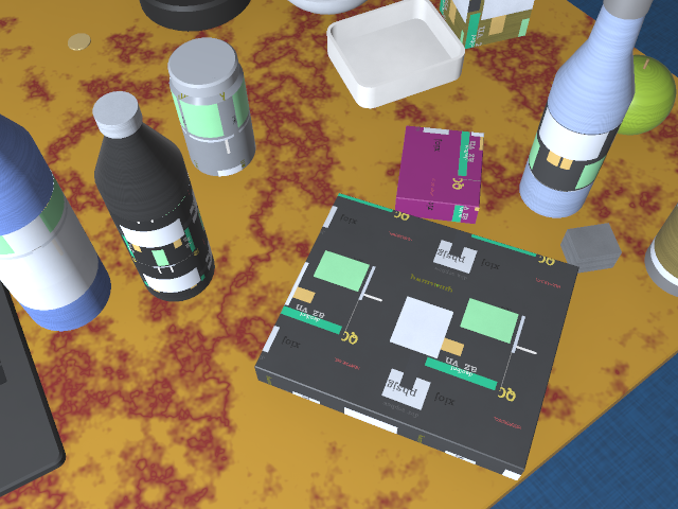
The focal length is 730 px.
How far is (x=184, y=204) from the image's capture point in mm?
546

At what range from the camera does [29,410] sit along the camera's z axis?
0.57m

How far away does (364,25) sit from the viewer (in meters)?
0.79

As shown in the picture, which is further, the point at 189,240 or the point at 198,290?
the point at 198,290

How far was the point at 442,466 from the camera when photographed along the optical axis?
562 millimetres

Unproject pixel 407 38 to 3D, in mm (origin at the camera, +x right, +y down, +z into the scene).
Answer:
(74, -234, 799)

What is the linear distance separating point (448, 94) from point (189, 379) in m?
0.39

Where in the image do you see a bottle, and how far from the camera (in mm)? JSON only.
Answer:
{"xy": [152, 202], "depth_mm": 515}

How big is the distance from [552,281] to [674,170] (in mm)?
197

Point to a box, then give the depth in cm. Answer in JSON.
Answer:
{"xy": [441, 174], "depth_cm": 67.2}

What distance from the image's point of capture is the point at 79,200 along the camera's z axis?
27.41 inches

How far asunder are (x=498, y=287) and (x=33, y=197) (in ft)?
1.20

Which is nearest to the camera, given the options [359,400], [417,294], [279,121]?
[359,400]

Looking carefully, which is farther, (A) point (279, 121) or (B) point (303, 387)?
(A) point (279, 121)

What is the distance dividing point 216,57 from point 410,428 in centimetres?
34.3

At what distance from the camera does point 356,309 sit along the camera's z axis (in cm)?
59.9

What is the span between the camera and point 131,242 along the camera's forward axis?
561 mm

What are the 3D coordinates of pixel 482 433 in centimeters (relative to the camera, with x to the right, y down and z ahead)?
(10.5, 13.1, 54.5)

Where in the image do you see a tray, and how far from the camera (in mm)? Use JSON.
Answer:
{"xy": [394, 52], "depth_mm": 789}

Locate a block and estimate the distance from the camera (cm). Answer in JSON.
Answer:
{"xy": [591, 247], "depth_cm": 63.2}

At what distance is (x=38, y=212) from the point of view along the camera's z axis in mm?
503
